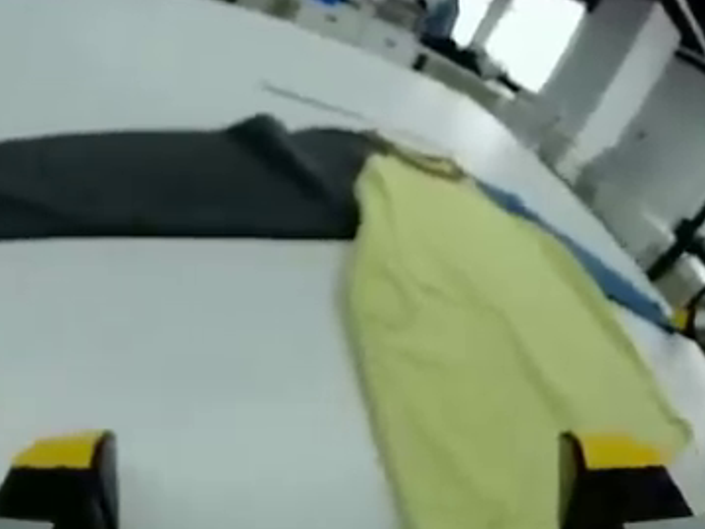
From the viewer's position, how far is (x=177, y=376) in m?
0.152

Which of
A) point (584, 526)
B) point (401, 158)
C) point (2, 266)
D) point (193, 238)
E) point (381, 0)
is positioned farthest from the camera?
point (381, 0)

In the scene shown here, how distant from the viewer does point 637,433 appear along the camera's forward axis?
26.6 cm

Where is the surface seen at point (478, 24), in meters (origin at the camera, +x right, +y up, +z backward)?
(1.834, 3.414, -5.082)

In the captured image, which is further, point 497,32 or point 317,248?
point 497,32

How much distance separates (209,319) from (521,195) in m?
0.538

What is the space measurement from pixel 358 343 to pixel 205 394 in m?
0.085

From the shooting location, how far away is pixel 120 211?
0.198 meters

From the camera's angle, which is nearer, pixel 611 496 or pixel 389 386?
pixel 611 496

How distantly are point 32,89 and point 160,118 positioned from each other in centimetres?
12.0

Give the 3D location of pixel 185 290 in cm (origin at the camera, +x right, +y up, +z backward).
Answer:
(-7.9, -1.2, -18.6)

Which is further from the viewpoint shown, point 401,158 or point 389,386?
point 401,158

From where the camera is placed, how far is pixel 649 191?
3631 mm

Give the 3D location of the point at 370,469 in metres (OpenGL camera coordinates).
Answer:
(0.008, -0.086, -0.161)

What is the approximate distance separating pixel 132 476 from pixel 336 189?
9.65 inches

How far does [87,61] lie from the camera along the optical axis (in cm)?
31.4

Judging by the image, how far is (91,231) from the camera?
180 millimetres

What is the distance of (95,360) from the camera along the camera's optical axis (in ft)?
0.450

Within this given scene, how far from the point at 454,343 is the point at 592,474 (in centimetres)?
16.8

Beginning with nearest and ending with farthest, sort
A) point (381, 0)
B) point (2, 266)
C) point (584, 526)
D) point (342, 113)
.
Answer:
1. point (584, 526)
2. point (2, 266)
3. point (342, 113)
4. point (381, 0)

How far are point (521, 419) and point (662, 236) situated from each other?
215.0 centimetres

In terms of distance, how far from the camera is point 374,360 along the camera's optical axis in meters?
0.205

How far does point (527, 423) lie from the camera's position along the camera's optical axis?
0.220 metres
